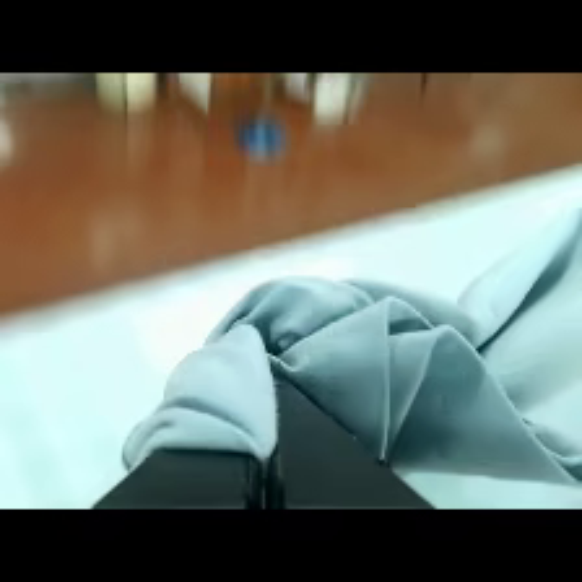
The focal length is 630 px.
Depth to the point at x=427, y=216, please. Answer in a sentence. In camera coordinates, the point at x=427, y=216 has a depth of 116.7 centimetres.
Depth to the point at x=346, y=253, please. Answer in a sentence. In camera coordinates, the point at x=346, y=253 has a depth of 105.1 centimetres.
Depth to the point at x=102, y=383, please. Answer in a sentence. In camera coordinates, the point at x=102, y=383 has a depth of 78.5 centimetres.
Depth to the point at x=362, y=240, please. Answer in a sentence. In camera coordinates, the point at x=362, y=240 has a depth of 108.3 centimetres.
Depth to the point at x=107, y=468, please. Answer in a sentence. In camera coordinates, the point at x=107, y=468 has a depth of 70.9 centimetres.
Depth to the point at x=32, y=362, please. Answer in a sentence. In camera coordinates, the point at x=32, y=362 has a depth of 78.9 centimetres.
